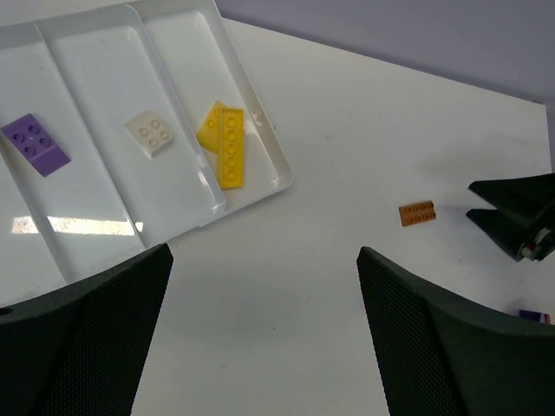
If this image were spun half a turn, would the gripper appear right of the purple lego at x=33, y=142?
Answer: no
Suppose the picture is rotated 360 degrees. Which side of the gripper would the purple lego at x=33, y=142 then be on, left or right?
Answer: left
